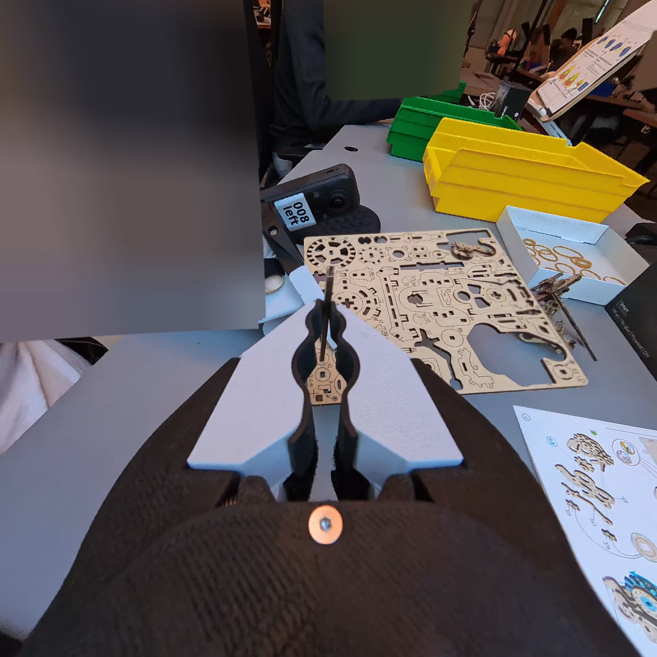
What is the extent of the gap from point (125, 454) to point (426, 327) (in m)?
0.265

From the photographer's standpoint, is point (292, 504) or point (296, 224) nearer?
point (292, 504)

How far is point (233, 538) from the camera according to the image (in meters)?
0.049

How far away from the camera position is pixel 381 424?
0.073m

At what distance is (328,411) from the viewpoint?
0.225m

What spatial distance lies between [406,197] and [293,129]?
77.0 cm

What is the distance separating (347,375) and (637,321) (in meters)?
0.401

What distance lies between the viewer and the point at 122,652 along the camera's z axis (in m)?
0.038

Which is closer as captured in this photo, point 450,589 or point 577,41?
point 450,589

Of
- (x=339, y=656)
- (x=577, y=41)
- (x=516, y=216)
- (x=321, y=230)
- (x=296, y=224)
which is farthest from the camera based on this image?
(x=577, y=41)

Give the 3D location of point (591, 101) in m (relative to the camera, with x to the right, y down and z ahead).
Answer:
(2.842, -2.444, 3.015)

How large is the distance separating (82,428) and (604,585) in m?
0.340

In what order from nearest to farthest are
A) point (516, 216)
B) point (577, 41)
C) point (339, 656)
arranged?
point (339, 656) → point (516, 216) → point (577, 41)

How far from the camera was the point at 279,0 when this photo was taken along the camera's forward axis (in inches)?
46.62

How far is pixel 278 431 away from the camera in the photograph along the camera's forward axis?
0.071 metres

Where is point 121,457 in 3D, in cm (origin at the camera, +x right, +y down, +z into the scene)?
(-13.5, 8.4, 18.8)

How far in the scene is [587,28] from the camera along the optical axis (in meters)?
2.996

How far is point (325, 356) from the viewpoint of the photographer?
0.247 metres

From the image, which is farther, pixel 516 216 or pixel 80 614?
pixel 516 216

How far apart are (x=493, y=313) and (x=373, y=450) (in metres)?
0.268

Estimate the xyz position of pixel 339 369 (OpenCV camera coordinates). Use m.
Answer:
(0.004, 0.016, 0.110)

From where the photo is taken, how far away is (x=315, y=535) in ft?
0.165

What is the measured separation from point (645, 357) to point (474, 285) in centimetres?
19.4
